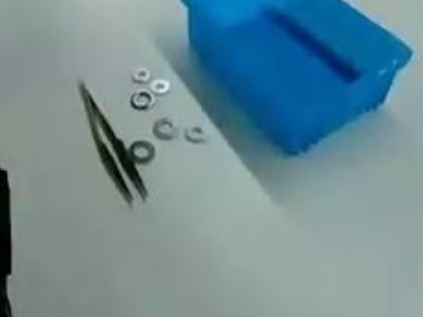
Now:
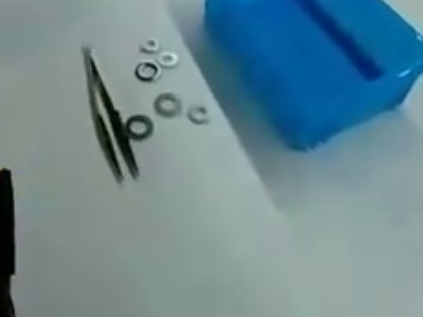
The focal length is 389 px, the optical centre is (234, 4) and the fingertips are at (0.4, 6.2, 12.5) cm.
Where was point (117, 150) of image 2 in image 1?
[123, 175]
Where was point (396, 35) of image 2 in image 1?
[372, 40]
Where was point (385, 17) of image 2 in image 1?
[360, 25]
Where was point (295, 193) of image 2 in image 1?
[291, 196]
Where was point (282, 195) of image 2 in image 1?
[279, 200]
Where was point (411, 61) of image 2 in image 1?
[387, 61]
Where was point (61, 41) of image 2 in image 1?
[54, 78]
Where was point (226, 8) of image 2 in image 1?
[209, 34]
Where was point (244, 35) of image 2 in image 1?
[229, 58]
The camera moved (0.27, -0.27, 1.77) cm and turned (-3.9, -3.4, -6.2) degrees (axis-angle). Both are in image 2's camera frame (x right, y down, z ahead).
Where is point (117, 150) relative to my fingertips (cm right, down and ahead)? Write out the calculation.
In image 1: (123, 175)
Lens distortion: too large to triangulate
Estimated depth ~ 22.4 cm
Right of the camera ~ -7.4 cm
Down from the camera ~ 9.2 cm
Offset = (right, down, depth) - fingertips = (-7.4, 9.2, 22.4) - (0.4, 6.2, 12.5) = (-7.8, 3.0, 9.9) cm
Is that point where the fingertips would close? no
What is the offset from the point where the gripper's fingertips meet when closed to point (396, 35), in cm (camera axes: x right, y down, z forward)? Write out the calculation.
In image 1: (372, 40)
Lens distortion: too large to triangulate
Estimated depth ~ 28.4 cm
Right of the camera ~ 12.7 cm
Down from the camera ~ 2.5 cm
Offset = (right, down, depth) - fingertips = (12.7, 2.5, 28.4) - (0.4, 6.2, 12.5) = (12.3, -3.7, 15.9) cm
Is that point where the fingertips would close? no
